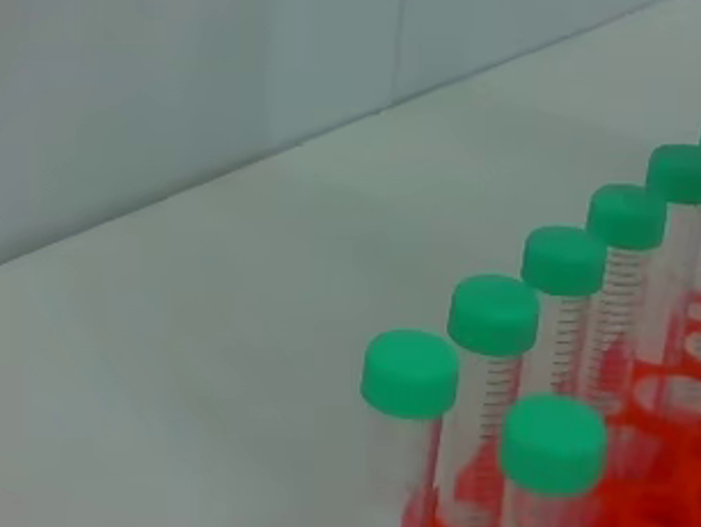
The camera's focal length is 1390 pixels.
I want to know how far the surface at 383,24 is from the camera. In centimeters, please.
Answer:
71.5 cm
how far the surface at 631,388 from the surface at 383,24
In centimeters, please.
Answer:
34.5 cm
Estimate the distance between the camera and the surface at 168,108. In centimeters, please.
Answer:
62.0 cm
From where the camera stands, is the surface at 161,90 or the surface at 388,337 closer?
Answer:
the surface at 388,337
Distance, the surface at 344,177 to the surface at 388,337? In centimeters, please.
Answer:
36.0 cm
